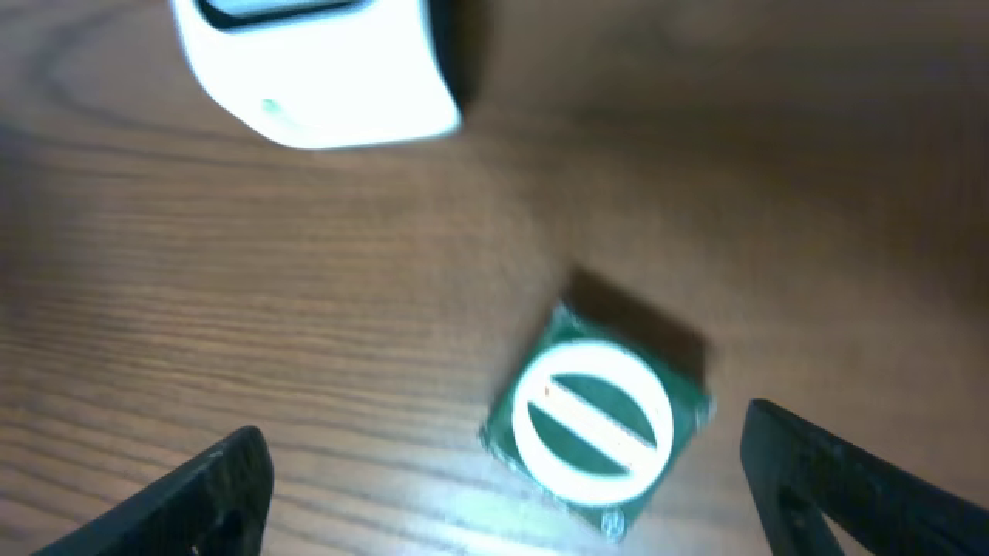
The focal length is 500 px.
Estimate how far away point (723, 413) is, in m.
0.193
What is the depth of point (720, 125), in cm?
19.7
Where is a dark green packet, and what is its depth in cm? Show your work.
Pixel: (603, 410)
Edges: (543, 491), (664, 318)
Span in the image = √((664 − 543)² + (491 − 318)²) = 211 px
Real span ≈ 8.1 cm
Depth = focal length × real span ÷ span in the image = 500 × 8.1 ÷ 211 = 19.2 cm
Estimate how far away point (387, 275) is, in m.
0.224
